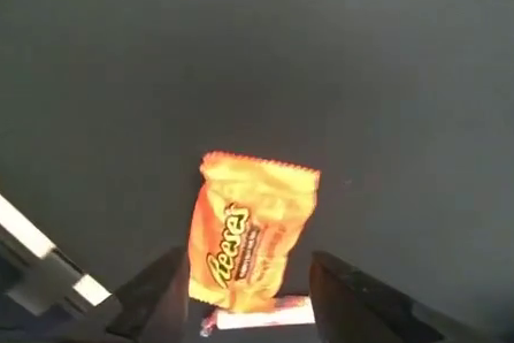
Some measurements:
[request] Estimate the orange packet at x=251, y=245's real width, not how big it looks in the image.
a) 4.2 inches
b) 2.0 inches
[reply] b
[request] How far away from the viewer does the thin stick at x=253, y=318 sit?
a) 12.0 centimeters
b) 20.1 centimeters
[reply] b
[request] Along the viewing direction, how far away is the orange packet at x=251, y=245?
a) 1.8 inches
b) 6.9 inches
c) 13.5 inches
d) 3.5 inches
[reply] b
